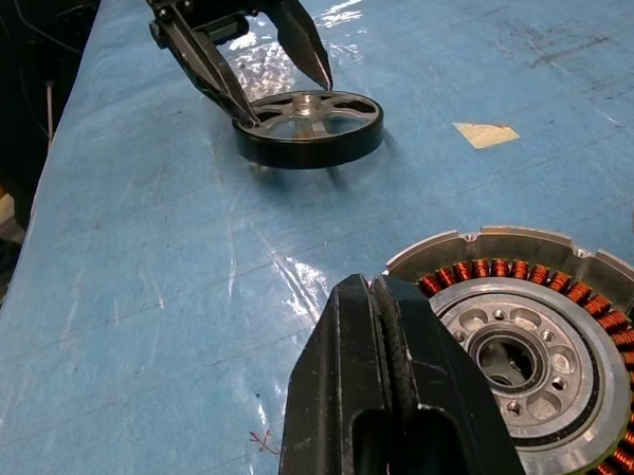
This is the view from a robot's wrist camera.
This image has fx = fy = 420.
The distance from the camera to pixel (x=285, y=189) is 0.23 m.
Comparing how far pixel (x=72, y=195) and pixel (x=599, y=175) are from the camera, the farther is pixel (x=72, y=195).
The distance from the camera to pixel (x=254, y=238) minus the distance to pixel (x=478, y=315) comes out to 0.08 m.
